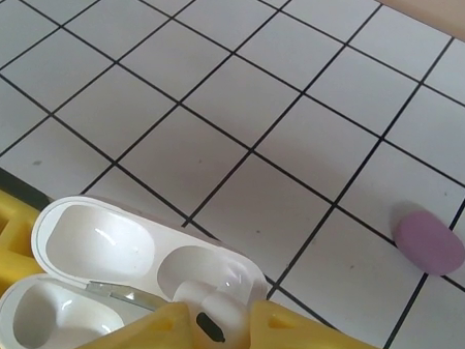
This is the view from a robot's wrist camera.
Measured across, the lid at [85, 241] comes to 0.029 m.
